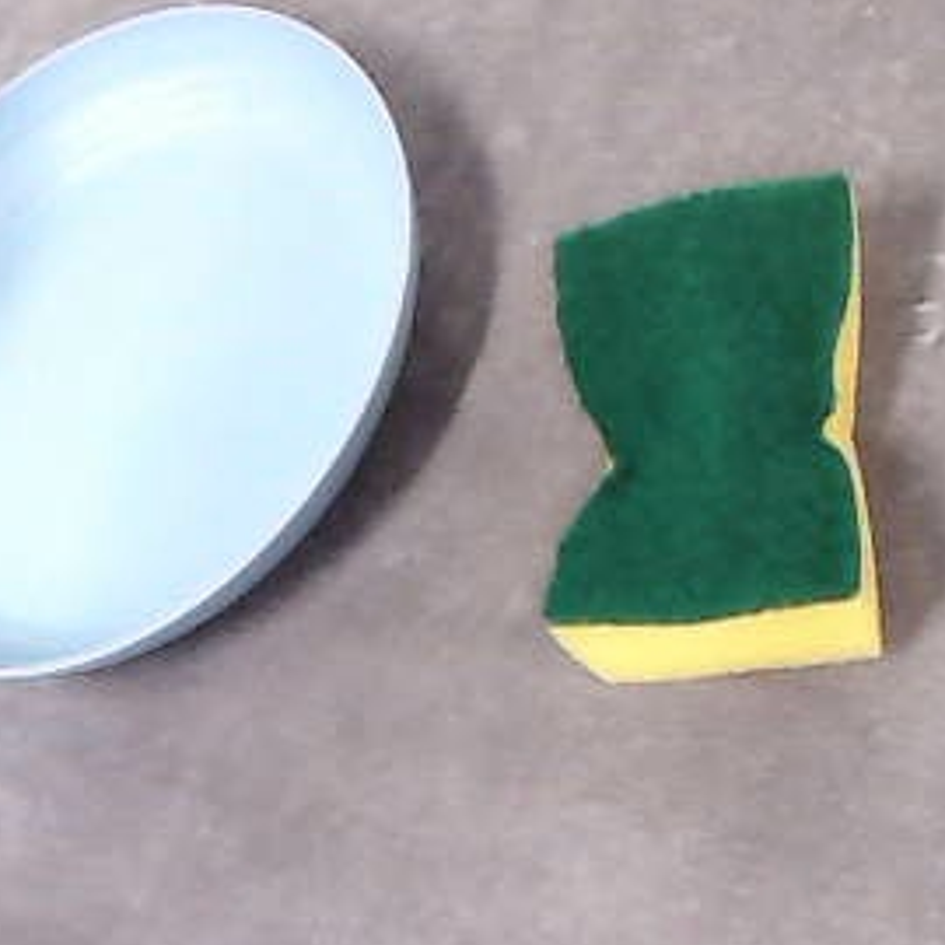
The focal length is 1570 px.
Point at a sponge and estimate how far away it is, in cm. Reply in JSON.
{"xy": [722, 544], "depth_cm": 31.1}
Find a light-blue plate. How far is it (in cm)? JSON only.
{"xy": [113, 334], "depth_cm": 44.6}
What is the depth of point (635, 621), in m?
0.317
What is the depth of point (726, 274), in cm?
33.2
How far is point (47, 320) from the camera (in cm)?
45.9
